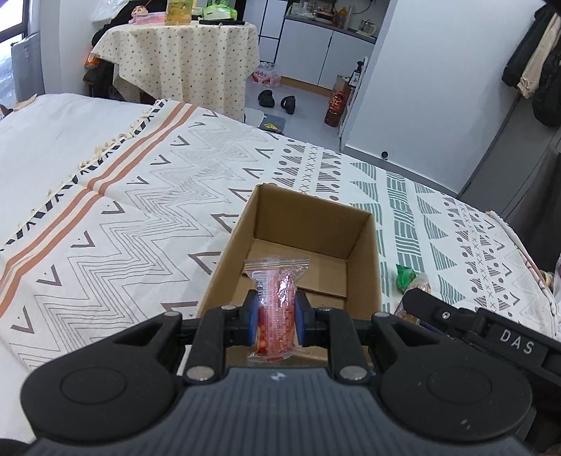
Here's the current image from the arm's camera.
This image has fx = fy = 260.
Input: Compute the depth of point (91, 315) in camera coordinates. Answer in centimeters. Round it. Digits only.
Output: 24
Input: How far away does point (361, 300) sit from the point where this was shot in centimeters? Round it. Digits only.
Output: 27
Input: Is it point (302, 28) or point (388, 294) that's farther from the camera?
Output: point (302, 28)
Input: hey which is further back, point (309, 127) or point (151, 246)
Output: point (309, 127)
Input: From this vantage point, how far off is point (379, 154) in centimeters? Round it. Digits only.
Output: 152
